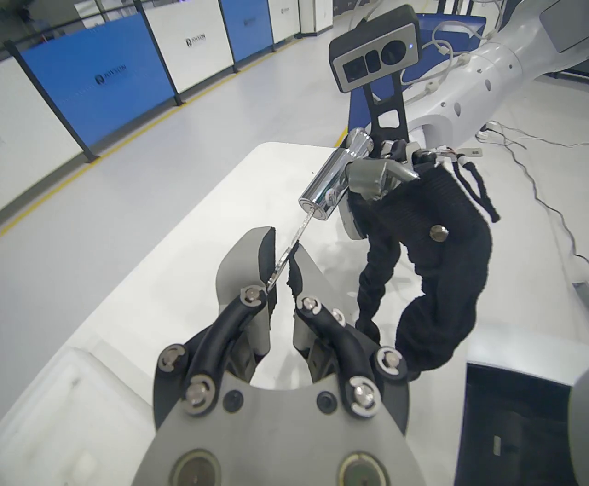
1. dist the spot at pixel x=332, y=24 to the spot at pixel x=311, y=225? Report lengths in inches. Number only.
251.3
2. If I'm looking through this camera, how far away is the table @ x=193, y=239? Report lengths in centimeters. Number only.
49.3
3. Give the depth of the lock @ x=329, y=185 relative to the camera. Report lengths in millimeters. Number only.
126
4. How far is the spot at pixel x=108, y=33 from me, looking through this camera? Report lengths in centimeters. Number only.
204.3
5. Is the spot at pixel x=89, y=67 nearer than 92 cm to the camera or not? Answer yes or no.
No
